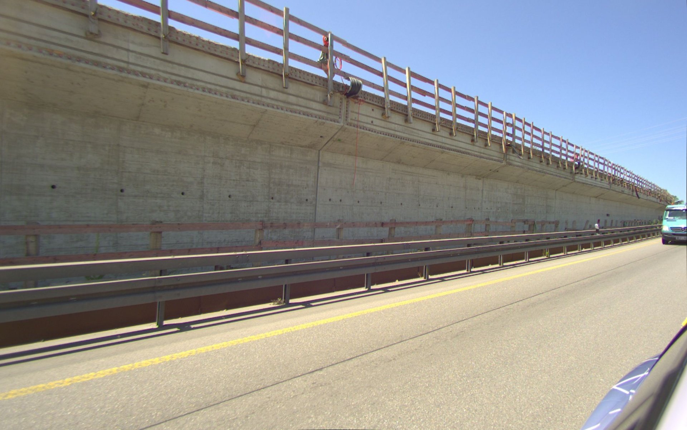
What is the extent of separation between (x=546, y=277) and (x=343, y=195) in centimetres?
595

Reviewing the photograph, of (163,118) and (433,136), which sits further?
(433,136)

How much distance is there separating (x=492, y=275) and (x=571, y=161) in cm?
1778

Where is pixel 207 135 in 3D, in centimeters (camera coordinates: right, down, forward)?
(-315, -174, 852)

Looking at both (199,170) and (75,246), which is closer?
(75,246)

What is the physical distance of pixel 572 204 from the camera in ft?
84.2

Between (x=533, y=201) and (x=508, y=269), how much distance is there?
13068mm

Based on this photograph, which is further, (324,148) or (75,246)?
(324,148)

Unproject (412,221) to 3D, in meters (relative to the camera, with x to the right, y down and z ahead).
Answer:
(2.31, 0.31, 11.17)

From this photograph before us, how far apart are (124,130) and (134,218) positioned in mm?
1770

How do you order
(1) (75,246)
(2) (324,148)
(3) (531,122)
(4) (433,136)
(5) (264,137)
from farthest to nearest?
(3) (531,122), (4) (433,136), (2) (324,148), (5) (264,137), (1) (75,246)

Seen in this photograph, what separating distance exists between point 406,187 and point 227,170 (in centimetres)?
697

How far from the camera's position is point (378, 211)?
1238 centimetres

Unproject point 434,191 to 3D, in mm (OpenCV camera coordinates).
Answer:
(3943, -753, 14573)

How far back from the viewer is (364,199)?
1194cm

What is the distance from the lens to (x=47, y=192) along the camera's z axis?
6631 millimetres

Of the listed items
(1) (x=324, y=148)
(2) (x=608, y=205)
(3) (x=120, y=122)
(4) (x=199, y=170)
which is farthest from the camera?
(2) (x=608, y=205)

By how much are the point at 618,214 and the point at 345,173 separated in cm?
3659

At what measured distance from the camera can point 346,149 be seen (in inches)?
440

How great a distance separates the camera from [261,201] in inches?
373

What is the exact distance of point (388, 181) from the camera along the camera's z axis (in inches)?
500

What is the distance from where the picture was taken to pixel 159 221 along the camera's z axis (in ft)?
21.3

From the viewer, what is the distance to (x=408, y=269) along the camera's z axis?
9322 millimetres
